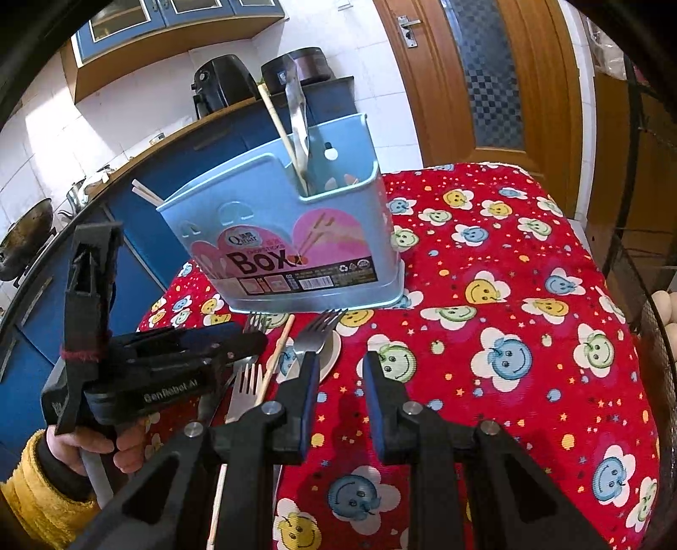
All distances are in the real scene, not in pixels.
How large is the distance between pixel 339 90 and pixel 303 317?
128.7cm

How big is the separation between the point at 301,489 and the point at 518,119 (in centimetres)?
139.6

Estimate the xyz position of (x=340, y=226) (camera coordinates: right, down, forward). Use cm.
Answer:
(0.1, -4.4, 16.5)

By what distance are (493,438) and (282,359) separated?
0.160m

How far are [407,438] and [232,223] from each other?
0.559 ft

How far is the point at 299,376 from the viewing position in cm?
10.0

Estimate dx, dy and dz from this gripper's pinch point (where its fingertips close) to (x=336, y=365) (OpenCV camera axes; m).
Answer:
(-0.003, 0.013, 0.046)

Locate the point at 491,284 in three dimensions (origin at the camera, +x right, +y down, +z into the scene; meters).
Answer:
(0.124, -0.007, 0.185)

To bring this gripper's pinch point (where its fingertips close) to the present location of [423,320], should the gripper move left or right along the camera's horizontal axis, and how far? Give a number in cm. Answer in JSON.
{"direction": "right", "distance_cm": 5.6}

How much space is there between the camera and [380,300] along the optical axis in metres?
0.211

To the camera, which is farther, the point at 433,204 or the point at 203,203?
the point at 433,204

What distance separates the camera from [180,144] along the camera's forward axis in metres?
0.516

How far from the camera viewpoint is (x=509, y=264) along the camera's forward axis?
7.49 inches

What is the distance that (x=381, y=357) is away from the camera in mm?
165

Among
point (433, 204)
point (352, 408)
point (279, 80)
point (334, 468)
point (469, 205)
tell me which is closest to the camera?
point (334, 468)

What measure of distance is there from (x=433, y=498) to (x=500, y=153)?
1.381 meters

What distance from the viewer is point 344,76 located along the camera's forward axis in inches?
40.02

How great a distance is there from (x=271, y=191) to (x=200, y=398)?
179mm

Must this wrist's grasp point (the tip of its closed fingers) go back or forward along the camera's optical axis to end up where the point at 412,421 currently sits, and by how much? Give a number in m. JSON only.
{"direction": "back", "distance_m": 0.057}

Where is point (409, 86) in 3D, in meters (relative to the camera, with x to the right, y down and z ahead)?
(0.335, -0.992, 0.914)

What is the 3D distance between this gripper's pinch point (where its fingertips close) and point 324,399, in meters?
0.047

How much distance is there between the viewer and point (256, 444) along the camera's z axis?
62 mm

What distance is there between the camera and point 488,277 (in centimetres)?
18.8

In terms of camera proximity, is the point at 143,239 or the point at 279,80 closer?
the point at 143,239

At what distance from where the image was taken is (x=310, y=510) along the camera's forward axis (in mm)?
108

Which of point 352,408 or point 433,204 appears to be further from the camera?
point 433,204

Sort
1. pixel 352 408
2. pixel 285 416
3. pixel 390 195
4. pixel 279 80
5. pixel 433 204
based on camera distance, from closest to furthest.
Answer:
1. pixel 285 416
2. pixel 352 408
3. pixel 433 204
4. pixel 390 195
5. pixel 279 80
